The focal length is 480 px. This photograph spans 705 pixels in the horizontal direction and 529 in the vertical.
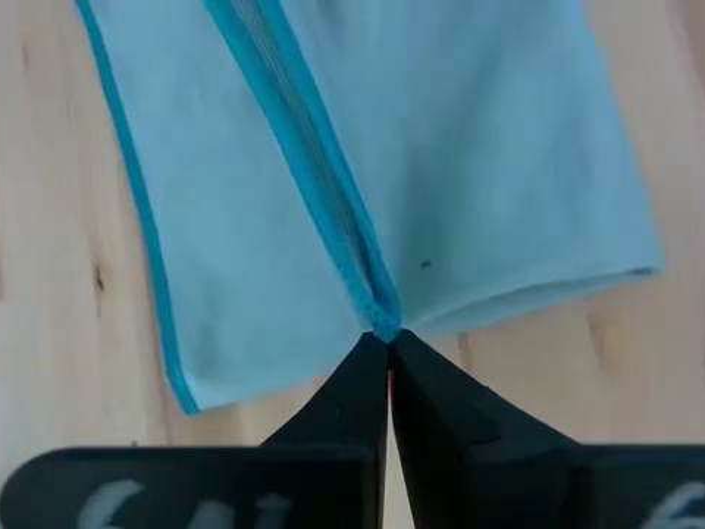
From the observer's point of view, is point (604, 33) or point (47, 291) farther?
point (47, 291)

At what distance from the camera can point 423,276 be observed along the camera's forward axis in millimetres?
170

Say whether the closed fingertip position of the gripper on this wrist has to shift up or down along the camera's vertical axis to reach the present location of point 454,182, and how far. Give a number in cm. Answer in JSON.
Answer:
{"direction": "up", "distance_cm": 4.9}

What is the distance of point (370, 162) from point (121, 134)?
0.373ft

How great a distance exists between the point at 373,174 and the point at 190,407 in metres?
0.117

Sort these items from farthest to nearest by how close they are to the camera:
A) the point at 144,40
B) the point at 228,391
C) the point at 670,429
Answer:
the point at 144,40 → the point at 228,391 → the point at 670,429

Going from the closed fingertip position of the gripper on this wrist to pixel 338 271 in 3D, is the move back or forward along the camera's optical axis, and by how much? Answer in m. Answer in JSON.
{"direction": "forward", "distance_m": 0.069}

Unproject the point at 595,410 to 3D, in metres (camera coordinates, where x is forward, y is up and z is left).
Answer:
(0.158, -0.048, -0.080)

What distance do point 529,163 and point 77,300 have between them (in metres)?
0.193

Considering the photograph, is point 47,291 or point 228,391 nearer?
point 228,391

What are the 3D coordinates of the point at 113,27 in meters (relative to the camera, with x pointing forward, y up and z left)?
(0.211, 0.107, 0.108)

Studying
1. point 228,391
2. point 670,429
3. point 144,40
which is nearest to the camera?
point 670,429

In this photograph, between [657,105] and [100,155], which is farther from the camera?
[100,155]

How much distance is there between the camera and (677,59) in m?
0.161

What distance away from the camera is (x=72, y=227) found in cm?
20.8

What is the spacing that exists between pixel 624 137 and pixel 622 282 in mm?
49

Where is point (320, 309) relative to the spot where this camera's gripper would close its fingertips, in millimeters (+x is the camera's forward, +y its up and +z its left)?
(71, 3, 19)

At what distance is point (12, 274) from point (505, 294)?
0.215 metres

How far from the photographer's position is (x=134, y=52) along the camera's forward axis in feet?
0.680

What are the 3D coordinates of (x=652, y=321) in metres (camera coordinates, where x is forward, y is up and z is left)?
(0.157, -0.019, -0.098)

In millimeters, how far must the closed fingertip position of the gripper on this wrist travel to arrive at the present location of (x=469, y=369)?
69

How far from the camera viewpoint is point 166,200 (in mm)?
198

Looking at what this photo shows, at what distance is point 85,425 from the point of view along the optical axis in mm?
199

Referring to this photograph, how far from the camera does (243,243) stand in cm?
18.9

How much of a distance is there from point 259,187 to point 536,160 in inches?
4.08

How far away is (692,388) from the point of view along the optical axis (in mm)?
153

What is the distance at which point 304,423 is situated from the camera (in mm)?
64
